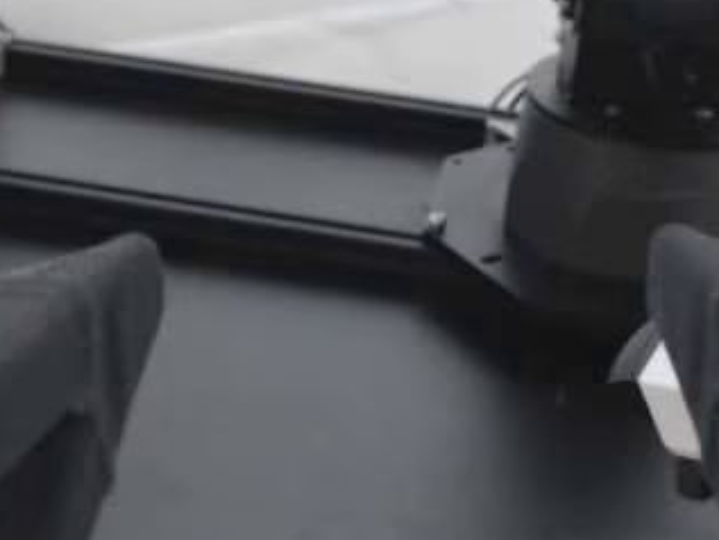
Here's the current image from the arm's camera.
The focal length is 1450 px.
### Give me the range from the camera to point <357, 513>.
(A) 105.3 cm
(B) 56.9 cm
B

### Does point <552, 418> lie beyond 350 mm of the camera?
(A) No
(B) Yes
B

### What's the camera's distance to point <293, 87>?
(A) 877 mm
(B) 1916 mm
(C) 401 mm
A

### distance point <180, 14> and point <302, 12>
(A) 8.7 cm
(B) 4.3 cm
A

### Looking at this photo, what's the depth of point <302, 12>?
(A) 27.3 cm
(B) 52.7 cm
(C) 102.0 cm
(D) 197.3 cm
C

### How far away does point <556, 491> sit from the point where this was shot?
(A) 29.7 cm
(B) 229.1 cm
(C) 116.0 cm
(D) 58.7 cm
D

